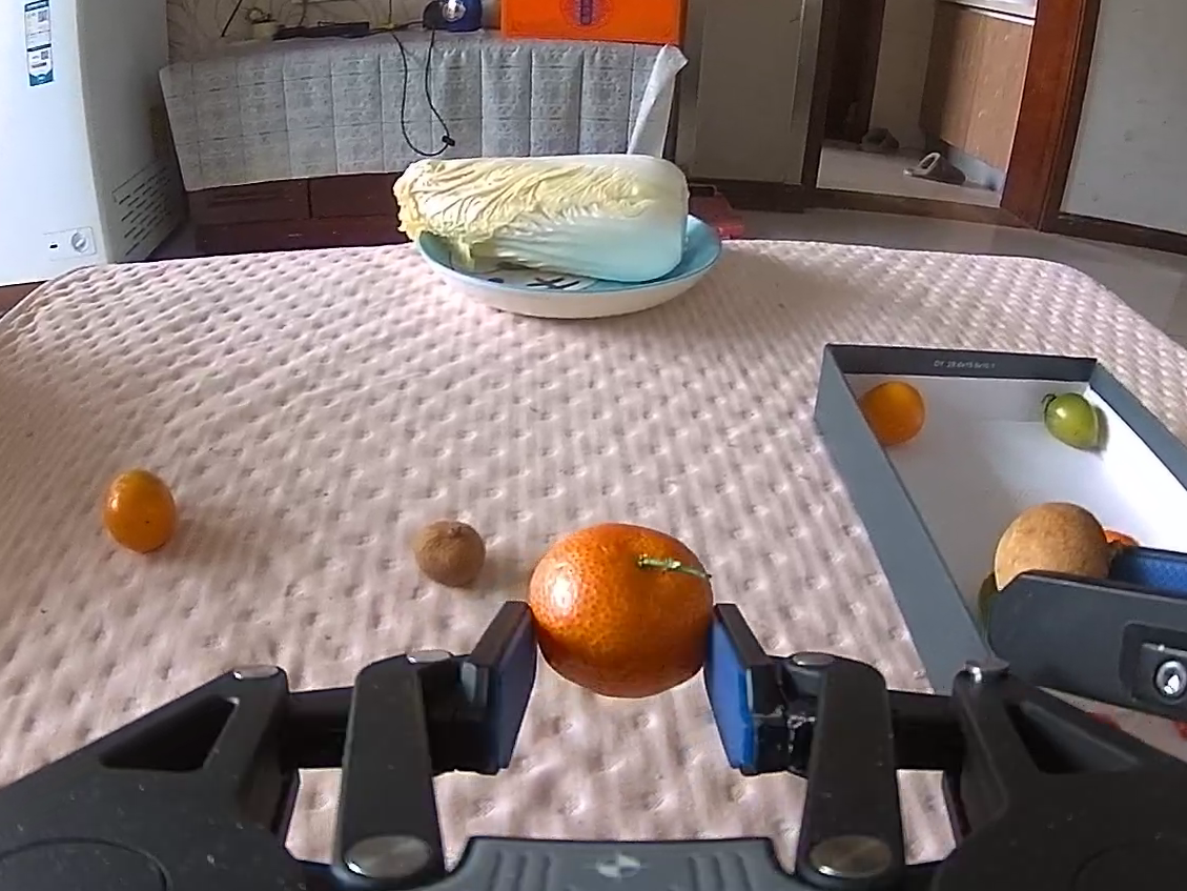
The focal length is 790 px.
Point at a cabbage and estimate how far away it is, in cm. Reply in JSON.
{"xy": [609, 218], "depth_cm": 47.3}
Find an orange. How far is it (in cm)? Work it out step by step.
Position in the image: (620, 598)
Edge pixels: (530, 605), (711, 616)
Size in pixels = √((711 − 530)² + (616 − 605)²) = 181 px
True size ≈ 3.5 cm
Distance from the camera = focal length × true size ÷ size in pixels = 790 × 3.5 ÷ 181 = 15.3 cm
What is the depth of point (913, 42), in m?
3.161
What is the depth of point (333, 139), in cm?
164.6
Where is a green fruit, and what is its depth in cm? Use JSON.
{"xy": [1070, 418], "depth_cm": 37.3}
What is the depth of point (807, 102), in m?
2.103
